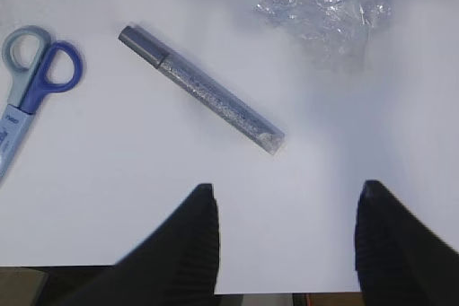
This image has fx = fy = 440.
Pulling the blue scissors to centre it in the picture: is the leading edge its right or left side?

right

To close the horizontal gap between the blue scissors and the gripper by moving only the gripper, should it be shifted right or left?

left

